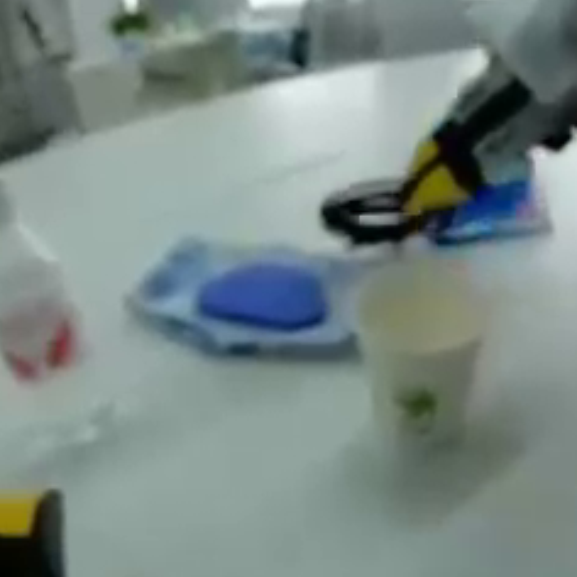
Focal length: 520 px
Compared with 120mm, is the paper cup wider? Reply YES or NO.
NO

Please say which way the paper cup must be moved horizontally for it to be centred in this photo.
left

